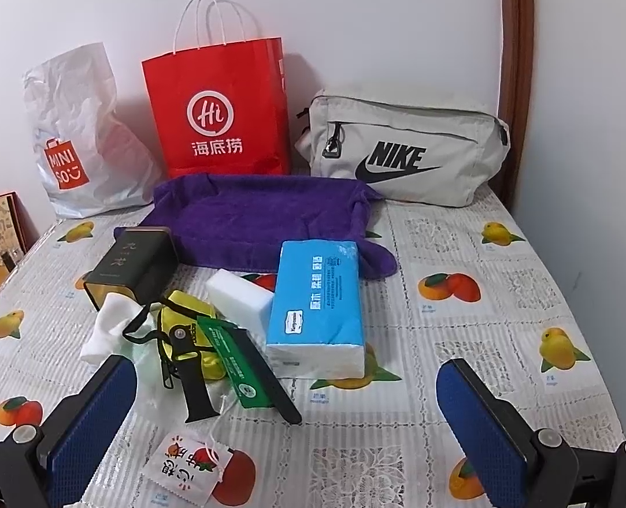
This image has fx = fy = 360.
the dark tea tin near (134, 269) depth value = 0.38 m
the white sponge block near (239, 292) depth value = 0.37 m
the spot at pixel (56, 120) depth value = 0.47 m
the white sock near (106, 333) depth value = 0.31 m
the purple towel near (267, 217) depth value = 0.57 m
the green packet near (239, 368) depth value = 0.32 m
